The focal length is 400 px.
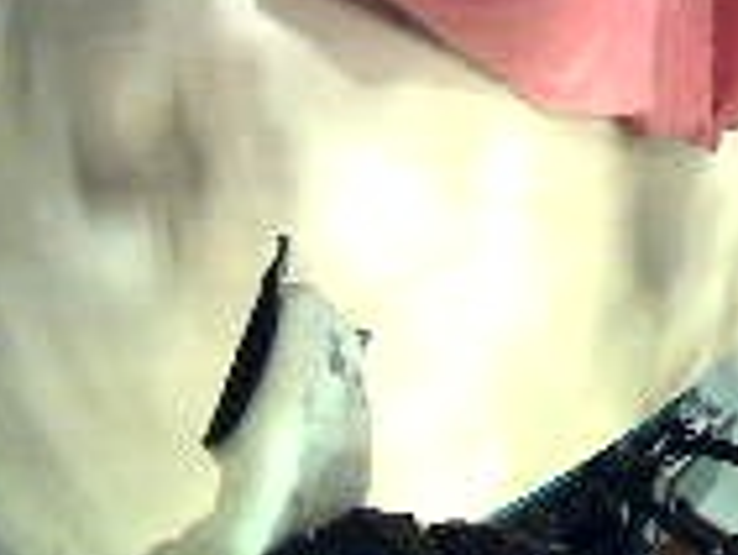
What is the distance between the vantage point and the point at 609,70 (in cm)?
15.0

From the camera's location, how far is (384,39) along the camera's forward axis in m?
0.143

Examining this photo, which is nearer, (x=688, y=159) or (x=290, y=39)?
(x=290, y=39)

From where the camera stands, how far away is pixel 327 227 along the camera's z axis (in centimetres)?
16.7

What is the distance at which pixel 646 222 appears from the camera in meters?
0.225

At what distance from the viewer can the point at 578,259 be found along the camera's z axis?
0.705 feet

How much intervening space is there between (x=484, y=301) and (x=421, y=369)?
47 millimetres

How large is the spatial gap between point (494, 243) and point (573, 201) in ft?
0.184

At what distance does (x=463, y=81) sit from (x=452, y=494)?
248mm

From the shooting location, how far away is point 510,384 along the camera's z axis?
0.764 ft

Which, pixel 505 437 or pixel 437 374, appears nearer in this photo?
pixel 437 374

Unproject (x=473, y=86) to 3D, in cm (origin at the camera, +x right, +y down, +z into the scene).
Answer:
(4.2, -8.4, 16.0)

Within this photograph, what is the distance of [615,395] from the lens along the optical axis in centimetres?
28.2

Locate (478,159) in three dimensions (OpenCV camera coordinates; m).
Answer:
(0.048, -0.054, 0.173)

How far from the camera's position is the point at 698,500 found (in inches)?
43.02

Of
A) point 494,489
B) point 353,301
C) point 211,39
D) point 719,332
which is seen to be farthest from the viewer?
point 719,332

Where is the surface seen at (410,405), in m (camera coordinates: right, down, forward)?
(0.018, 0.067, 0.213)

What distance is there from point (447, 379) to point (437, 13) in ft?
0.579

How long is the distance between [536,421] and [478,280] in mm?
126

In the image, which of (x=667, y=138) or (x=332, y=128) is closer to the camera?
(x=332, y=128)

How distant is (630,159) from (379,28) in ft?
0.568

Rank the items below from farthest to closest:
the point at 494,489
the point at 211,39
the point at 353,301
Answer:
the point at 494,489 → the point at 353,301 → the point at 211,39

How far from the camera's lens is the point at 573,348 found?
0.791ft
